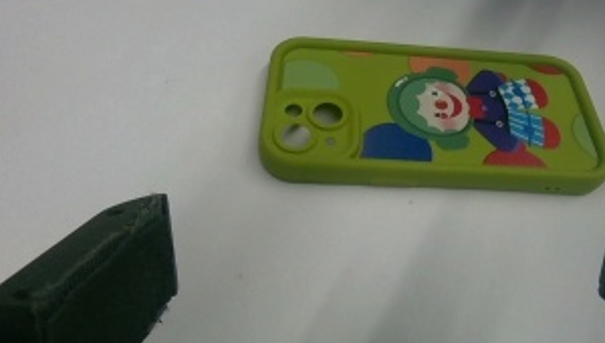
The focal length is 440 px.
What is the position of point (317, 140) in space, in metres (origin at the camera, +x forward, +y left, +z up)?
(0.179, -0.007, 0.013)

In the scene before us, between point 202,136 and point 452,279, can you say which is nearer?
point 452,279

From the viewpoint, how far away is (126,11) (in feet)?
0.793

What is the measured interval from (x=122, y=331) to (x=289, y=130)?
4.62 inches

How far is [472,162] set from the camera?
0.176 meters

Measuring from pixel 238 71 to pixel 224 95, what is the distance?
0.017m

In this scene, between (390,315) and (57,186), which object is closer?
(390,315)

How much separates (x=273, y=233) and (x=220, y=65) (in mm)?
94

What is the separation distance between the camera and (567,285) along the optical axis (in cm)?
15.7

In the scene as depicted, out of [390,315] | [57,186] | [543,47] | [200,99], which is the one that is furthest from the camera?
[543,47]

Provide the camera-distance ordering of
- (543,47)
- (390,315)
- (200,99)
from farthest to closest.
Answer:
(543,47) > (200,99) > (390,315)

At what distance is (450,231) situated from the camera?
0.170m

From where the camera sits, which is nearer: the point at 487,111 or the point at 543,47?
the point at 487,111

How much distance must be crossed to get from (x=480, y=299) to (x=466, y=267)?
13 millimetres

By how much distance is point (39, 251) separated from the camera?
0.545 ft

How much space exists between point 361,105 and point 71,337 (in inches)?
5.93

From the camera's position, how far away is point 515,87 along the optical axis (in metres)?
0.200

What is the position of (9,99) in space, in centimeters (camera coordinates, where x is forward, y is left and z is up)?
(20.6, 12.8, 3.1)

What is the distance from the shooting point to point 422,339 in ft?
0.481

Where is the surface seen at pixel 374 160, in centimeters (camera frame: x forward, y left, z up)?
(17.3, -2.9, 0.4)

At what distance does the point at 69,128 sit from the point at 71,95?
0.019 metres

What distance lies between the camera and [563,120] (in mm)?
190

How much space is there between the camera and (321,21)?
239 millimetres
